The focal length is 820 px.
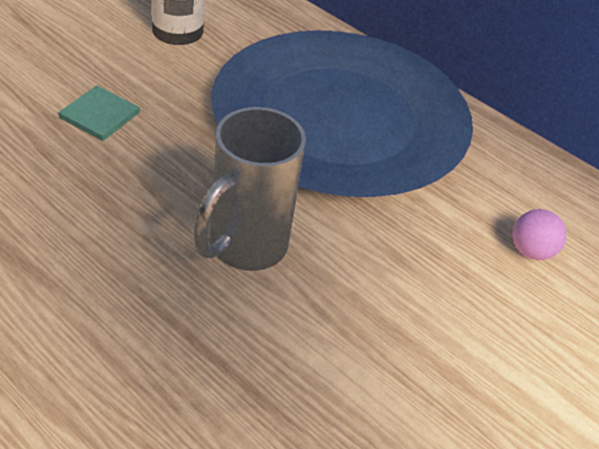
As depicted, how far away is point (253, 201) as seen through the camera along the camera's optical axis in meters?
0.60

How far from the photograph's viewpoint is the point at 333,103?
32.09 inches

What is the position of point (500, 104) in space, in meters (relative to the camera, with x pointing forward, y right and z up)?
(1.187, 0.289, 0.173)

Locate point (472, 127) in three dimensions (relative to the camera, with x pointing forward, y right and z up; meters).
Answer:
(0.796, 0.167, 0.094)

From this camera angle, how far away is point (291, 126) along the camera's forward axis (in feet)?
2.03

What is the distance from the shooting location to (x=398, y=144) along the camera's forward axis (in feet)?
2.57

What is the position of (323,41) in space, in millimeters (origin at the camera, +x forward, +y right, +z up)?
(872, 26, 196)

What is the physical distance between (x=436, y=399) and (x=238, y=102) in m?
0.35

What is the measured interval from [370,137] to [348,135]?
21mm

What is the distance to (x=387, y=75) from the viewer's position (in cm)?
85.3

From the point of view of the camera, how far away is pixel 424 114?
814mm

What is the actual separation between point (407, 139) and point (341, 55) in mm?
136

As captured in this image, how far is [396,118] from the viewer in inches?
31.91

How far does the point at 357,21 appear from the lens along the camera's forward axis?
129.4 cm

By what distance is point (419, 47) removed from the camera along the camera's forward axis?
123.6 cm
